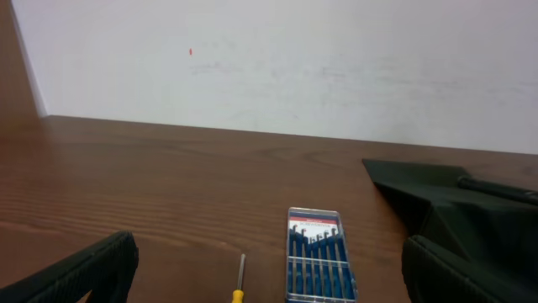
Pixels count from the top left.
The yellow-handled screwdriver seen at (239, 287) lies to the gripper's left.
Lining my fingers up with the blue screwdriver-set case seen at (320, 278) takes a sideways move of 5.2 centimeters right.
In the gripper's forward direction, the gap from the tips to the yellow-handled screwdriver seen at (239, 287) measures 12.0 centimeters.
The forward offset of the blue screwdriver-set case seen at (320, 278) from the gripper's fingertips along the gripper's pointing direction is 12.4 centimeters.
